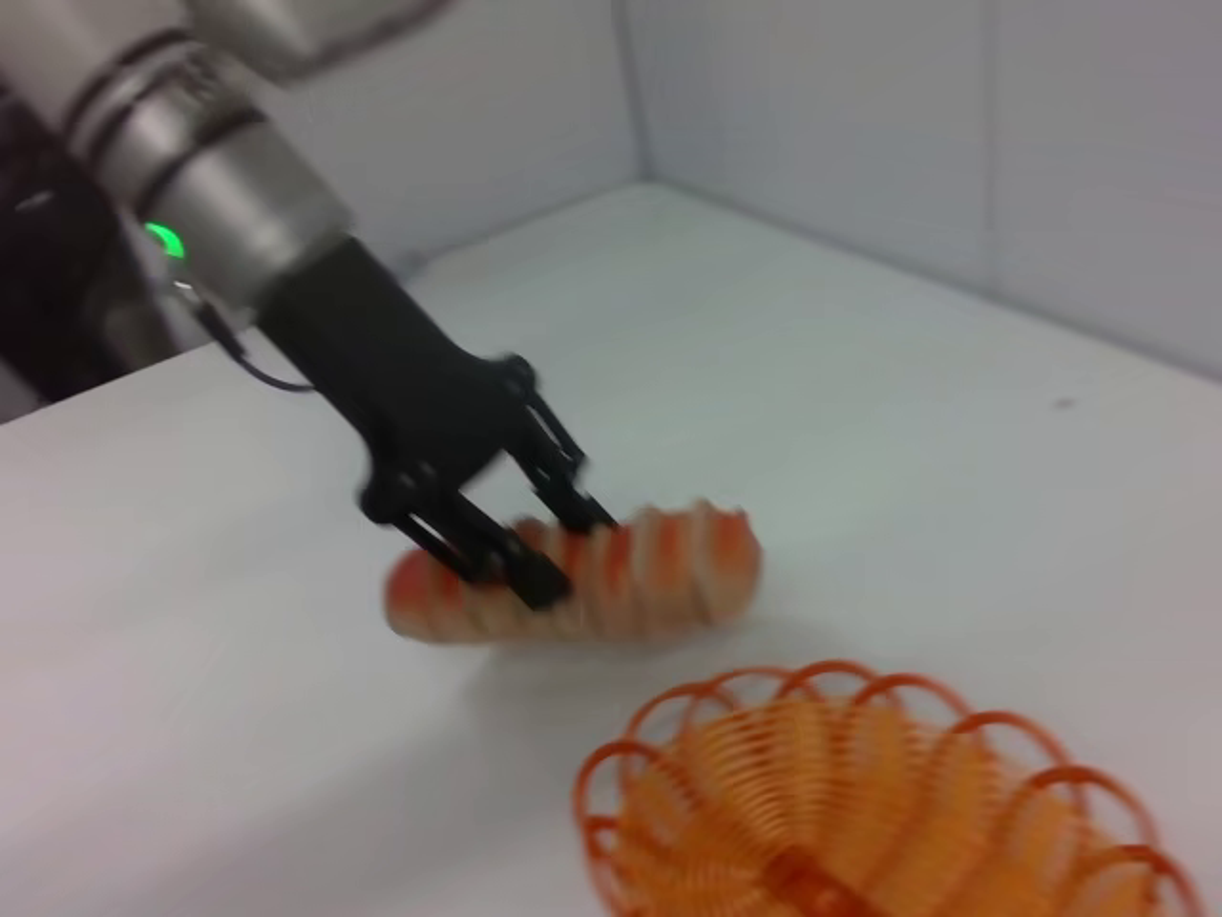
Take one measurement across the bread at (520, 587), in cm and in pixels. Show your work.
True size ≈ 14.7 cm
Edges: (383, 602), (759, 563)
Size in pixels = √((759 - 383)² + (602 - 563)²) = 378 px
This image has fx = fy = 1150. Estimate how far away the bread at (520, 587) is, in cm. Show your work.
Distance = focal length × true size / size in pixels = 1150 × 14.7 / 378 = 44.7 cm
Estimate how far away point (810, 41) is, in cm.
71.0
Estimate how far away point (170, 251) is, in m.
0.362
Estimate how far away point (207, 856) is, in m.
0.427
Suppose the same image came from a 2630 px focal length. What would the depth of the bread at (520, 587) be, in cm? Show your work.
Distance = focal length × true size / size in pixels = 2630 × 14.7 / 378 = 102.3 cm
